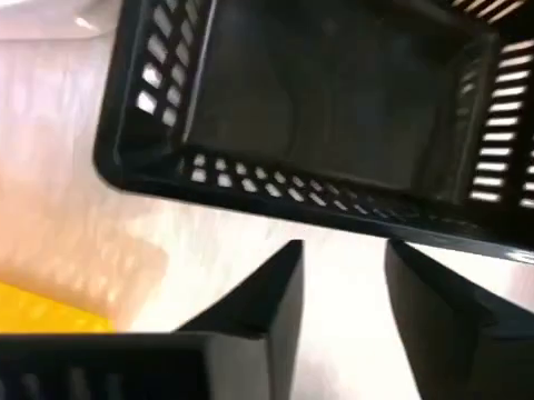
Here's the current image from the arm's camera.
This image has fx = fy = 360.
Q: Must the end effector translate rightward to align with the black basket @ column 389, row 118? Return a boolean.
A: true
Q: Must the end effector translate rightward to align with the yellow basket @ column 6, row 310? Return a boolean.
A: false
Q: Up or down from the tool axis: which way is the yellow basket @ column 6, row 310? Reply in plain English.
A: The gripper should go down.
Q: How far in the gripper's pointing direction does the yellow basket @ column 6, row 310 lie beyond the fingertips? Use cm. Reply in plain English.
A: Approximately 1.9 centimeters.
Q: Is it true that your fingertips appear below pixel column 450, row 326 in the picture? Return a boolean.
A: False.
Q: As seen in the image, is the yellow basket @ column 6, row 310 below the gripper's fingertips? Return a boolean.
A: True.
